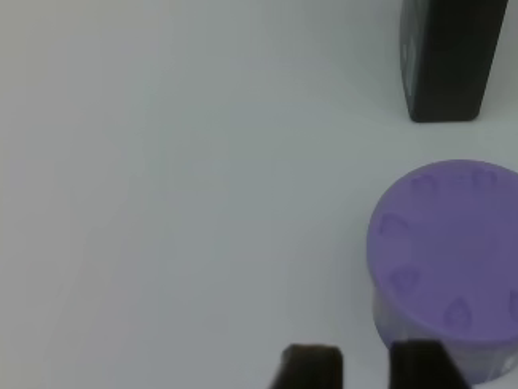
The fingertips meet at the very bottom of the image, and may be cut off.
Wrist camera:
Am I, at my fingertips, closer than 0.1 meters to the tub located at [474, 260]? Nope.
Where does the bottle located at [463, 7] sit laterally compared with the fingertips, in metres? Use signs: + is right. 0.047
Give the along-axis distance from the fingertip plane to the bottle located at [463, 7]. (in metres) 0.272
